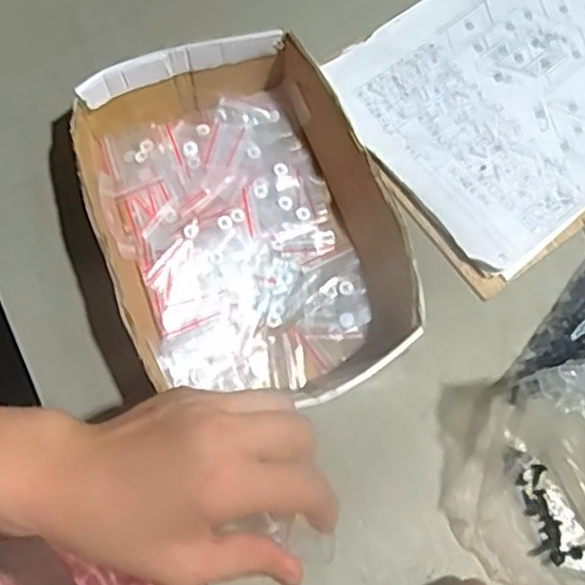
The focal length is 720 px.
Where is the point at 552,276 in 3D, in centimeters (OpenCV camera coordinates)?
(18.7, -1.3, 51.8)

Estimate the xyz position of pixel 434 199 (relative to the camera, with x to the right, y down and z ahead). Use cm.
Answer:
(10.5, -7.0, 52.4)

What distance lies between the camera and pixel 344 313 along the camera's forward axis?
19.51 inches

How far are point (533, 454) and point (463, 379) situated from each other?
0.210ft

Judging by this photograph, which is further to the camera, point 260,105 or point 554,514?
point 260,105

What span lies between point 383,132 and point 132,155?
0.187 meters

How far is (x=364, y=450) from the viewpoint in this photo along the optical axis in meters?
0.474

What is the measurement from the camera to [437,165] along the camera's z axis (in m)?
0.530

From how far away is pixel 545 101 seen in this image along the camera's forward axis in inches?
21.57

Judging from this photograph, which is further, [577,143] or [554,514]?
[577,143]

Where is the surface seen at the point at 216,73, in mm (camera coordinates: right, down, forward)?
(-54, -156, 494)

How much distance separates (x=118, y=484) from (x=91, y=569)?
4.5 centimetres

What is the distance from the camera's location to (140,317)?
46.5 cm

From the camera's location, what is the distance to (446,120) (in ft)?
1.774

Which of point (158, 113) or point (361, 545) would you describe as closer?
point (361, 545)

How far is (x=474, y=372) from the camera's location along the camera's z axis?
49.6cm

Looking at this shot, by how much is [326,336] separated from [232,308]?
0.066 m

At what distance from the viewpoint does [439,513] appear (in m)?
0.473

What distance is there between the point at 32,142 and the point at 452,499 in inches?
15.02

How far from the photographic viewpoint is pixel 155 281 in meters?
0.486

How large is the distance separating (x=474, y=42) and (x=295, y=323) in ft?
0.902
